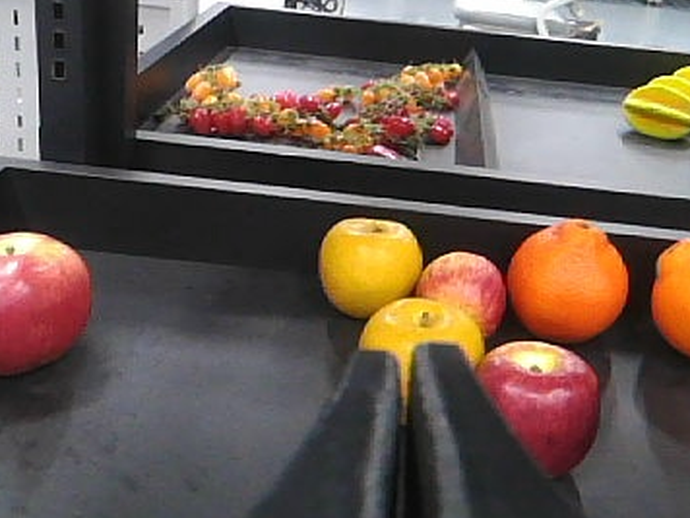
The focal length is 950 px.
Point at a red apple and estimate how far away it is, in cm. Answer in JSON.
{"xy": [539, 404], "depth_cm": 56.8}
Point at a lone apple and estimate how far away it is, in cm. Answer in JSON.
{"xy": [12, 301], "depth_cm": 59.8}
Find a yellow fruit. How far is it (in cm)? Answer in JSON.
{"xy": [413, 324], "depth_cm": 62.1}
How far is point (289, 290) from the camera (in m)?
0.80
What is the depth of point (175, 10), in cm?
146.2
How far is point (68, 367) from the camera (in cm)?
64.8
